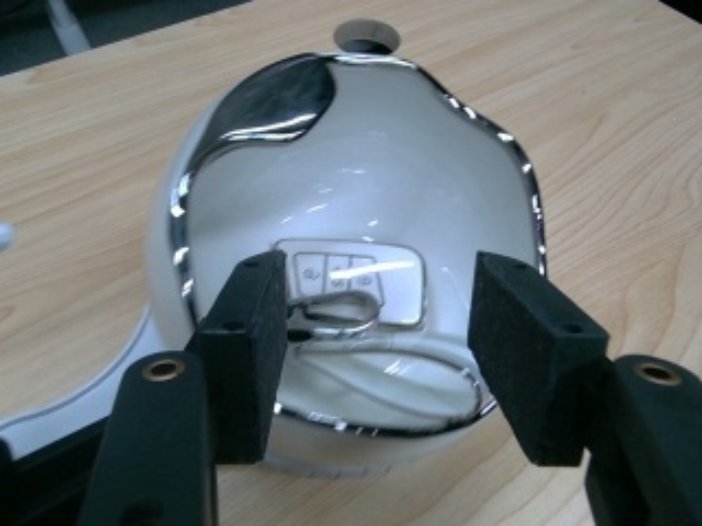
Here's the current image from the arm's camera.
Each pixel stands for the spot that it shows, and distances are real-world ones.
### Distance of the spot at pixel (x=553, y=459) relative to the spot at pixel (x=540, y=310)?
around 2.5cm

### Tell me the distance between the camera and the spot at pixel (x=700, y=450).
around 5.6cm

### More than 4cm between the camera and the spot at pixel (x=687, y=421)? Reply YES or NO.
YES

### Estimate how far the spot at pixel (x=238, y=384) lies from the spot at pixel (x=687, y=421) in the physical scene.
around 6.1cm

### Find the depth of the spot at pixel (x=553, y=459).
around 8.0cm

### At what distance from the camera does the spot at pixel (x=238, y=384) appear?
around 7.5cm

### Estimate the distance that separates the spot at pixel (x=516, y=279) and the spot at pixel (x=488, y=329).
around 1.2cm

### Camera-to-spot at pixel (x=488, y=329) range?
around 9.9cm

